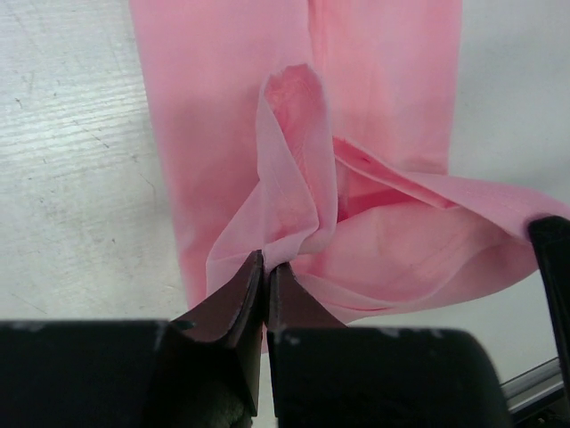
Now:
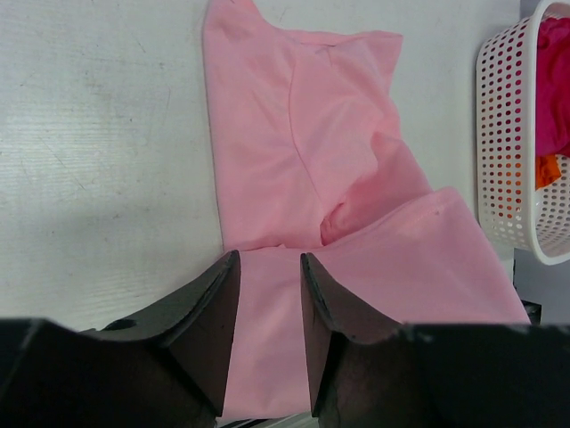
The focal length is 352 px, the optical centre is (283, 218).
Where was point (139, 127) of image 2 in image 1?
[126, 245]
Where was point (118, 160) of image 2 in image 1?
[111, 290]
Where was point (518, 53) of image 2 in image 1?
out of view
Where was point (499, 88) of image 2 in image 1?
out of view
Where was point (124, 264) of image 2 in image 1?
hidden
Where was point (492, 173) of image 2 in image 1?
out of view
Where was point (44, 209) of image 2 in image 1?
hidden
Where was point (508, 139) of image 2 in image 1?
out of view
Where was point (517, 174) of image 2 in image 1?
out of view
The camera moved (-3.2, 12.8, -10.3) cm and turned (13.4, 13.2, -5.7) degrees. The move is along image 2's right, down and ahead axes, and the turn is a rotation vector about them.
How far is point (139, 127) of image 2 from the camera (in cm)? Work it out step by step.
In image 1: (126, 245)
Lens distortion: small
Corrected for the turn = (126, 245) rotated by (-13.4, -13.2, 5.7) degrees = (-2, 318)
Disparity in y = 318 - 127 = 191 px
Pixels from centre = 318 - 218 = 100 px
Depth = (focal length * move down - pixels from centre * move ahead) / disparity = (352 * 12.8 - 100 * (-10.3)) / 191 = (4505.6 - (-1030)) / 191 = 5535.6 / 191 = 29.0 cm
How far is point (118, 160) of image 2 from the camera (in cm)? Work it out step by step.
In image 1: (111, 290)
Lens distortion: small
Corrected for the turn = (111, 290) rotated by (-13.4, -13.2, 5.7) degrees = (-39, 376)
Disparity in y = 376 - 160 = 216 px
Pixels from centre = 376 - 218 = 158 px
Depth = (focal length * move down - pixels from centre * move ahead) / disparity = (352 * 12.8 - 158 * (-10.3)) / 216 = (4505.6 - (-1627.4)) / 216 = 6133 / 216 = 28.4 cm
